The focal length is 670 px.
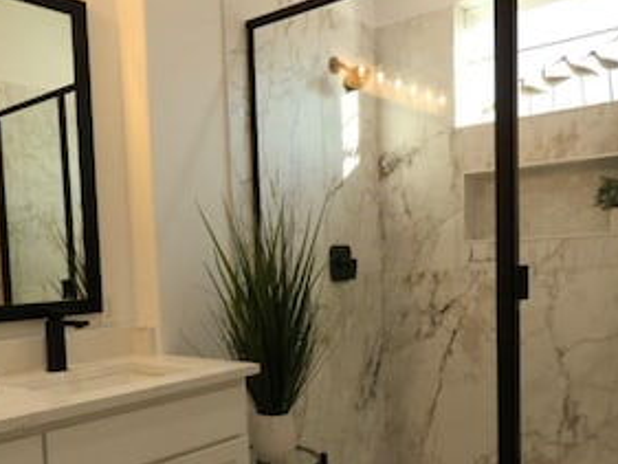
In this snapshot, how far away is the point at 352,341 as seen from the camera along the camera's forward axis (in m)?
3.01

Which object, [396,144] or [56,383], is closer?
[56,383]

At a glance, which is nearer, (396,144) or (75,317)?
(75,317)

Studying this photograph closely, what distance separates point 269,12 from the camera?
270 centimetres

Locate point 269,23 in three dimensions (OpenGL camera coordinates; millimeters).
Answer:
(-159, 774, -2608)

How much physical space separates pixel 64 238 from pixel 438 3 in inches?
76.3

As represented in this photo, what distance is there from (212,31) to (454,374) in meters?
1.76

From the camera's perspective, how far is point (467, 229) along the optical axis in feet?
9.77

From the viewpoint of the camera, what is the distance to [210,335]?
2.33m

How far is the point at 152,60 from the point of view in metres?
2.24

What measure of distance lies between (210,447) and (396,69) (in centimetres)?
204

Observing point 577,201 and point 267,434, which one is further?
point 577,201

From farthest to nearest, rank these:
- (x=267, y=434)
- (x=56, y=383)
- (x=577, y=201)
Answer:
1. (x=577, y=201)
2. (x=267, y=434)
3. (x=56, y=383)

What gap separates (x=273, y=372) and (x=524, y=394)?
1203mm

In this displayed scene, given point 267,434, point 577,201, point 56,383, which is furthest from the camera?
point 577,201

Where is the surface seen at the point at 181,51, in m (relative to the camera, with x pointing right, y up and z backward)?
(-0.45, 0.61, -2.34)

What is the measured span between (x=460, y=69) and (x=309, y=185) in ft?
2.76

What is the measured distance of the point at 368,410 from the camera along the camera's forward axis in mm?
3063

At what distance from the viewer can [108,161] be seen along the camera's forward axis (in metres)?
2.20

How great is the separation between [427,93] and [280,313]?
1403 mm

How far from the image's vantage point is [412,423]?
3.10 metres

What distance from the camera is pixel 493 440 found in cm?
283

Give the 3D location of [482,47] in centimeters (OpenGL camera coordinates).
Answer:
(71, 76, -297)
